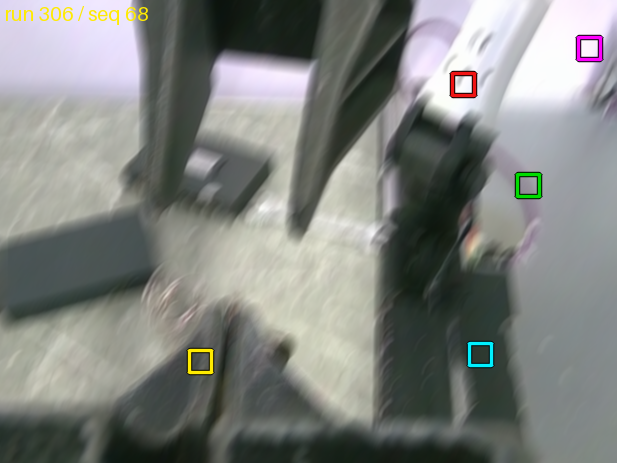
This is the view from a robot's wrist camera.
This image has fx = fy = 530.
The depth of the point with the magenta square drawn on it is seventy-five centimetres.
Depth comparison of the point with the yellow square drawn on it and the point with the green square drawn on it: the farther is the point with the green square drawn on it.
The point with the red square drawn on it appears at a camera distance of forty-seven centimetres.
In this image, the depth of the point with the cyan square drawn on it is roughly forty-nine centimetres.
